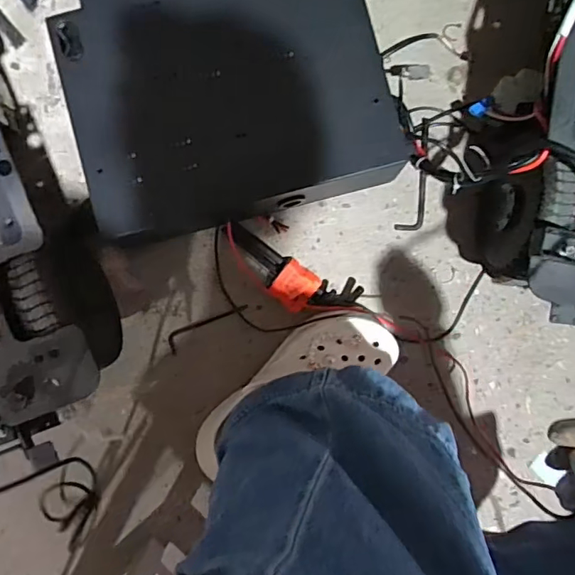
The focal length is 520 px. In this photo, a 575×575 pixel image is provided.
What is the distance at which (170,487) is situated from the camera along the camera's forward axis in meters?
0.656

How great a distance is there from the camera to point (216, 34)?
1.793 ft

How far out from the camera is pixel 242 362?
2.136 ft

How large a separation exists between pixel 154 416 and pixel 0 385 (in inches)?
8.46

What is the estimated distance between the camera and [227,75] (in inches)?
21.38

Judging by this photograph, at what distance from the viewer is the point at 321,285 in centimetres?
65.1

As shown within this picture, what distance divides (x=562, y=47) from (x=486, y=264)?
23.2 centimetres

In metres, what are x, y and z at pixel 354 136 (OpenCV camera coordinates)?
(0.070, -0.155, 0.537)

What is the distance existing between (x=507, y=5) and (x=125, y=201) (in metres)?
0.510

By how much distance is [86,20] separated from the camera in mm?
549

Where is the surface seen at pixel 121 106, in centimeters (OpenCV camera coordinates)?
(-17.3, -18.7, 54.3)

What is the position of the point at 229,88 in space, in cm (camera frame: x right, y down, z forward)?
(-6.0, -20.6, 54.2)

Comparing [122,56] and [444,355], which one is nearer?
[122,56]

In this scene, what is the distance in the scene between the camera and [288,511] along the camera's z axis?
0.281 m

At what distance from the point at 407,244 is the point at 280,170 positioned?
0.201m

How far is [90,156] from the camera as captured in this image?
1.785ft

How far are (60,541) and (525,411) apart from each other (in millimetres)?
605

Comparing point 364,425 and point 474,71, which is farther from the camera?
point 474,71

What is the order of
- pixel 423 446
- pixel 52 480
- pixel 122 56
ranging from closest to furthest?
pixel 423 446 < pixel 122 56 < pixel 52 480

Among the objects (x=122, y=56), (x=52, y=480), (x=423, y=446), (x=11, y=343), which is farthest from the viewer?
(x=52, y=480)

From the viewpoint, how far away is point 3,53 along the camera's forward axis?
0.626 metres

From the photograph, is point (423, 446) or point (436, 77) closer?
point (423, 446)

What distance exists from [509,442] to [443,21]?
0.538 meters
